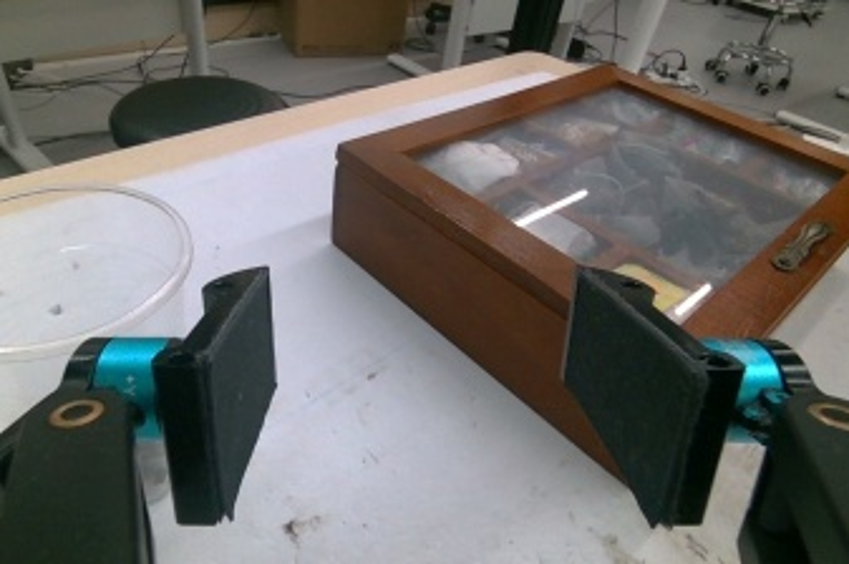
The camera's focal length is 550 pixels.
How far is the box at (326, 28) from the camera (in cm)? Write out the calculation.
Actual size ≈ 54.4 cm
Opposite edges: (283, 28), (404, 28)
Apparent size = 404 - 283 = 121 px
Depth = focal length * actual size / apparent size = 550 * 54.4 / 121 = 247.3 cm
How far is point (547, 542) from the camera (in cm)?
19.3
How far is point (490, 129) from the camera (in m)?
0.318
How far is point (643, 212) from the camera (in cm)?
27.0
